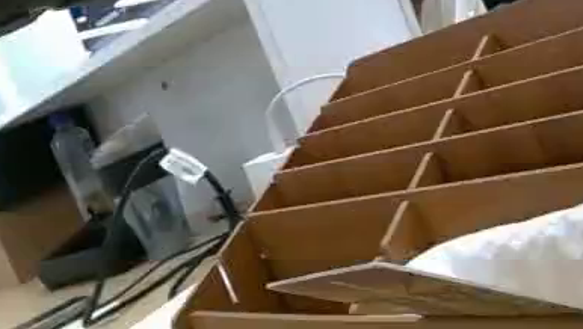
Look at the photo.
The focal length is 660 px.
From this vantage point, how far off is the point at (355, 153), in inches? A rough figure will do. 11 inches
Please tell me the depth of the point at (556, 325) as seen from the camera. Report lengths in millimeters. 142 millimeters
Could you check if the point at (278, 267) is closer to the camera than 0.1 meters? Nope
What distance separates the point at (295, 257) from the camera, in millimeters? 277 millimeters
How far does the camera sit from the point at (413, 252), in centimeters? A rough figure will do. 22 centimeters
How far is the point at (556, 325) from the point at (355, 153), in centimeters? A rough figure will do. 15 centimeters
